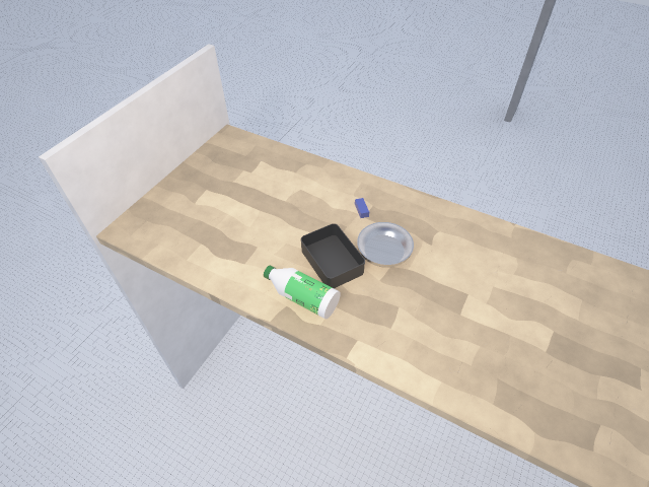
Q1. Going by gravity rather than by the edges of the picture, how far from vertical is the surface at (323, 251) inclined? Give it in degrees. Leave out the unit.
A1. 90

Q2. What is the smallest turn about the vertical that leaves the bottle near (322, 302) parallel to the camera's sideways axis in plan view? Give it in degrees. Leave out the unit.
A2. 32

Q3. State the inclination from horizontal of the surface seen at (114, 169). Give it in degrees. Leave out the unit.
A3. 90

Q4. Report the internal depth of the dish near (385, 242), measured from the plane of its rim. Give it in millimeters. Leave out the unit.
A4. 26

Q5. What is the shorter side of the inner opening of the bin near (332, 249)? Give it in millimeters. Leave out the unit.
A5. 93

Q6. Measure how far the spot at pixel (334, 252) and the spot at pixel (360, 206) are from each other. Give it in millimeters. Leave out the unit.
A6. 150

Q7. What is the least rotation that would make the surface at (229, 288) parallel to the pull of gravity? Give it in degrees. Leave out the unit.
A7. 90

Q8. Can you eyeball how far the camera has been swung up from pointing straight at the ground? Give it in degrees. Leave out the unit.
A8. 41

